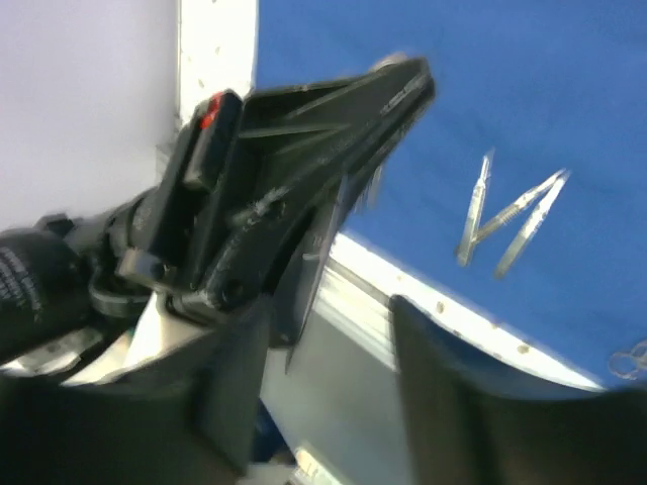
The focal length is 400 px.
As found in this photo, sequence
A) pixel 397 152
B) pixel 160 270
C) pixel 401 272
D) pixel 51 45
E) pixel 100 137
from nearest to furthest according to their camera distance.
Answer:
1. pixel 160 270
2. pixel 397 152
3. pixel 401 272
4. pixel 51 45
5. pixel 100 137

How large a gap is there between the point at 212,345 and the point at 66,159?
2.323 ft

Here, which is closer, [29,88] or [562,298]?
[562,298]

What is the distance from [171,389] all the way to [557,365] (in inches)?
18.06

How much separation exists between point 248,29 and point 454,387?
581 mm

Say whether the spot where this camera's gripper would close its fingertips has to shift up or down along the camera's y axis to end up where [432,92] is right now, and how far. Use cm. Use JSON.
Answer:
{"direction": "up", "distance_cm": 8.2}

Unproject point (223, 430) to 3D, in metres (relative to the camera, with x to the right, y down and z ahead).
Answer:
(-0.025, 0.043, 0.093)

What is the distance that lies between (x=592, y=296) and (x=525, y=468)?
1.277 ft

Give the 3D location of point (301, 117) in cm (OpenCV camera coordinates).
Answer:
(-1.4, -6.0, 18.2)

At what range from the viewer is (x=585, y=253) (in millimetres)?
366

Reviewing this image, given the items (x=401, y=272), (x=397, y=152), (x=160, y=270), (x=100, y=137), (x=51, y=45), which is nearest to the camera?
(x=160, y=270)

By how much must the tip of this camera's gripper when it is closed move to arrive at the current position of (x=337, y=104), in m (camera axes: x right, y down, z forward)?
(0.004, -0.081, 0.024)

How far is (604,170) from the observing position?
1.102 feet

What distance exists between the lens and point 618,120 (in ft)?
1.047

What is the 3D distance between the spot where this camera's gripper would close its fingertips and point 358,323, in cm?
45.7

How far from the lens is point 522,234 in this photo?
398mm

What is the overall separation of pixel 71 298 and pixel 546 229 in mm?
386

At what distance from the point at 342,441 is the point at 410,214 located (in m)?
0.470

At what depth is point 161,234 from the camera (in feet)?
0.506

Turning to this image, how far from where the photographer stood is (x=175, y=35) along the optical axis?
0.663m

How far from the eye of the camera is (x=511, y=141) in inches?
14.77

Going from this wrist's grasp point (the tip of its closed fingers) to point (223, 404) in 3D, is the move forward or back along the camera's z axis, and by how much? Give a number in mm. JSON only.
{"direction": "back", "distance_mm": 56}

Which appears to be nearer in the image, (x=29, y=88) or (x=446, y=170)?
(x=446, y=170)

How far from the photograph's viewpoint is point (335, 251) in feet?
1.884

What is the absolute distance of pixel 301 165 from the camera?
16.2cm

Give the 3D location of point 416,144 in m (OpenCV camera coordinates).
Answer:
(0.093, -0.114, 0.436)

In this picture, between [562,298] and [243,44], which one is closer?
[562,298]
